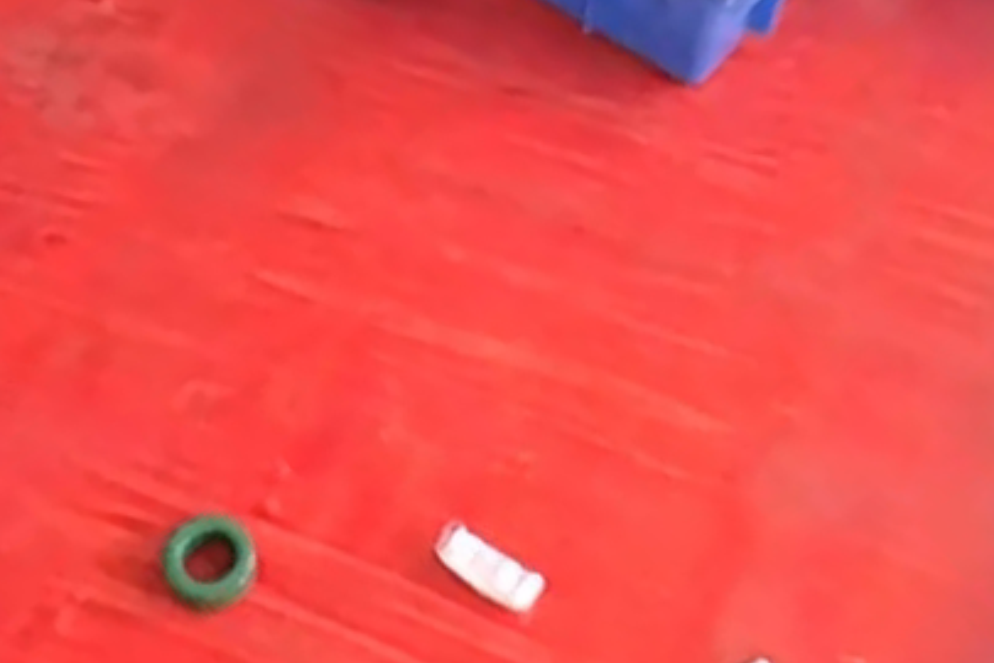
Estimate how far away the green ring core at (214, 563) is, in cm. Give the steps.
Opposite edges: (158, 563), (258, 563)
Real size ≈ 3.4 cm
Apparent size = 258 - 158 = 100 px
Focal length ≈ 1450 px
Distance = focal length * real size / apparent size = 1450 * 3.4 / 100 = 49.3 cm
